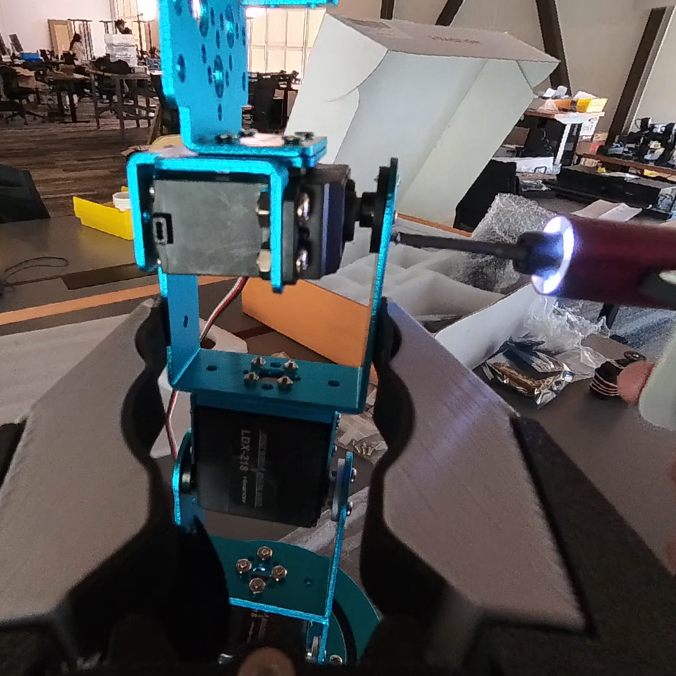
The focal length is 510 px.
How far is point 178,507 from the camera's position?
15.6 centimetres

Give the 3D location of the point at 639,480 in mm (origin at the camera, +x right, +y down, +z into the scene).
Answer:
(260, 128, 484)

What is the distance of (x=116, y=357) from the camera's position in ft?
0.334

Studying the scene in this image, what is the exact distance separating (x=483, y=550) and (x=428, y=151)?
78.9cm

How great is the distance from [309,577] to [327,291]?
1.322 ft

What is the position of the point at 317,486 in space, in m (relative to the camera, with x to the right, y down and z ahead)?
(-0.008, 0.045, 0.151)

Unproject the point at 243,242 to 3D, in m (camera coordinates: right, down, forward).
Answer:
(-0.019, -0.019, 0.098)

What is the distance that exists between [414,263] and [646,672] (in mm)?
726

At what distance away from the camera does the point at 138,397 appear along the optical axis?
9.2cm

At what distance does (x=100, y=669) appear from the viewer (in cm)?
4.8

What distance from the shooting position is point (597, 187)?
290.5cm

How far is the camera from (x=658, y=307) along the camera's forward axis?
5.18 inches

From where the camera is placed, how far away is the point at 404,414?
0.324 ft

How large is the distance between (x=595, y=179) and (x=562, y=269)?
3167mm

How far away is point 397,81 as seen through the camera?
1.964 ft

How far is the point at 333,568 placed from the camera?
182mm
